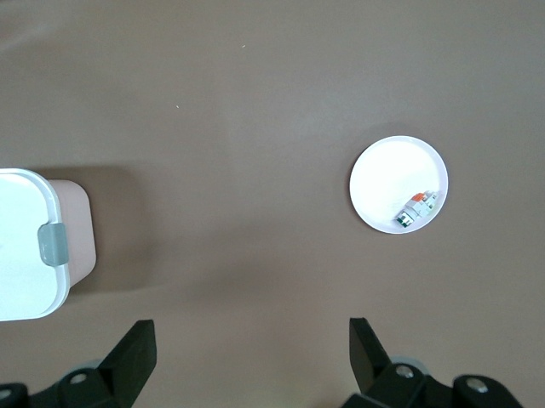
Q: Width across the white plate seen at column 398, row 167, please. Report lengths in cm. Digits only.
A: 18.3
